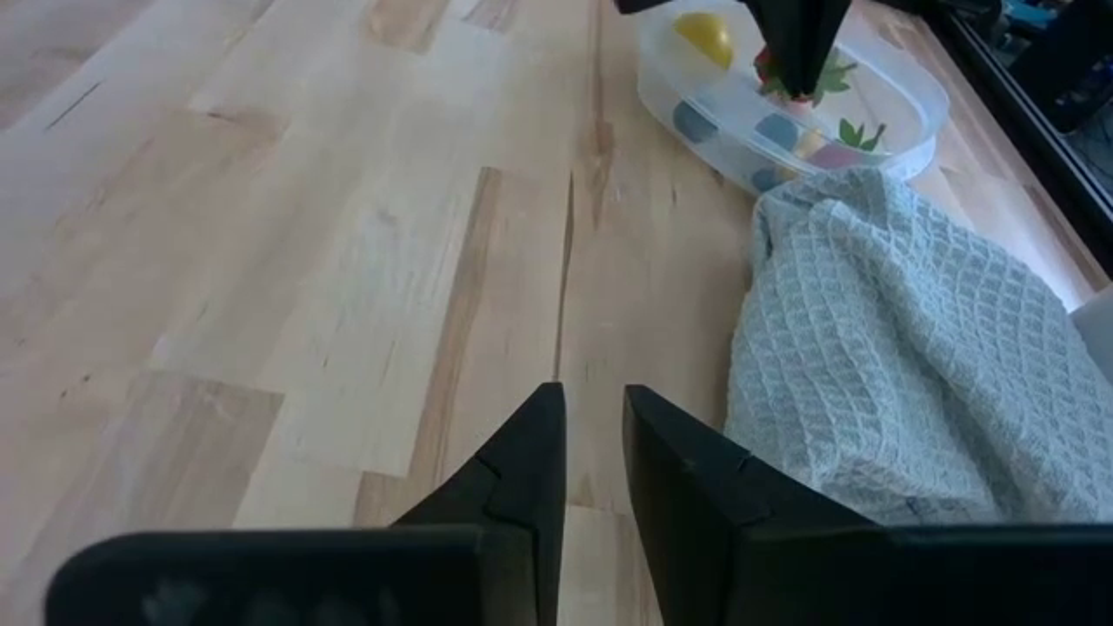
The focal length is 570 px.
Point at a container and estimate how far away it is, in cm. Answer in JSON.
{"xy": [767, 138], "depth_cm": 27.5}
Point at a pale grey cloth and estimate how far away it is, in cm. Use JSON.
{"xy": [922, 392], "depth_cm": 18.1}
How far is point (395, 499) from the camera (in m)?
0.17
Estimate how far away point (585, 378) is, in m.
0.21
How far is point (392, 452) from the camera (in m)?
0.18
